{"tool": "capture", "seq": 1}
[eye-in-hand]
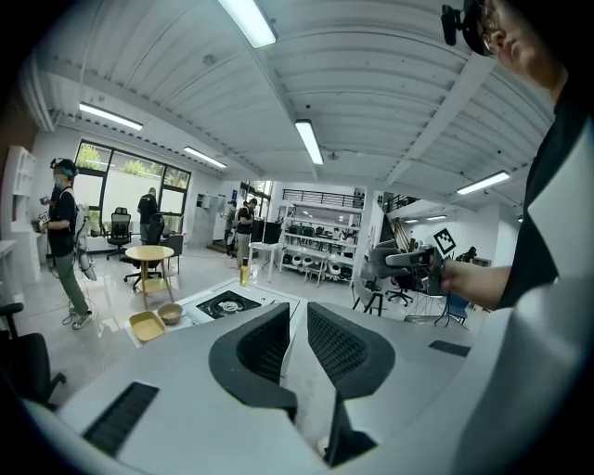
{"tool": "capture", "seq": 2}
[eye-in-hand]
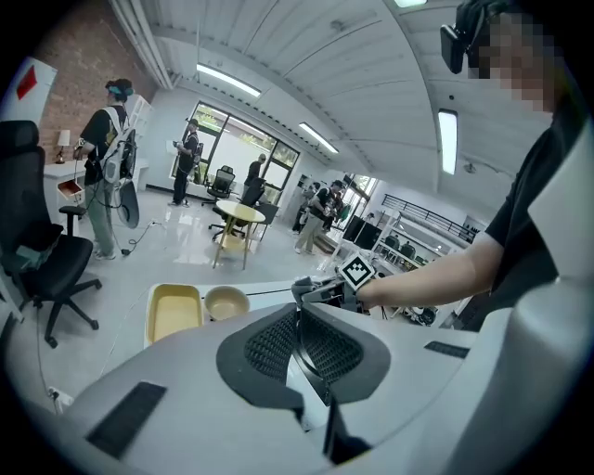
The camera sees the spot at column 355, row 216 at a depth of 2.6 m.
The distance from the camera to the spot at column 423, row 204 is 4.5 m.
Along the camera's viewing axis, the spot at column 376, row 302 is 0.3 m out.
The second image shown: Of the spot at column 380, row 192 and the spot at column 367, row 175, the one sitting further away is the spot at column 380, row 192.
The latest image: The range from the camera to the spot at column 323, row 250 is 4.2 m.
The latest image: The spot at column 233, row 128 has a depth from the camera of 3.3 m.
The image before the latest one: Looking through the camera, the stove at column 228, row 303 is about 0.6 m away.
